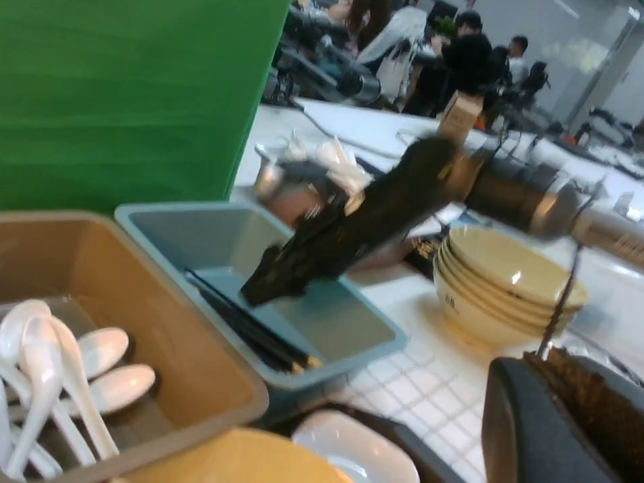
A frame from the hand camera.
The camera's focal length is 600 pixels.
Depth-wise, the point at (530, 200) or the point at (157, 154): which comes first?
the point at (530, 200)
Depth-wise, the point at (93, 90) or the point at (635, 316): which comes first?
the point at (93, 90)
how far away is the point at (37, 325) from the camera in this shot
0.521 m
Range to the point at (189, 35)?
0.615 m
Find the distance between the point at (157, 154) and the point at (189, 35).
0.137 m
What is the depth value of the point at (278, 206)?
1.030 m
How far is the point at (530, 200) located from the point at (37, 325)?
0.417 m
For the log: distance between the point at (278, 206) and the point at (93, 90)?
0.483 m
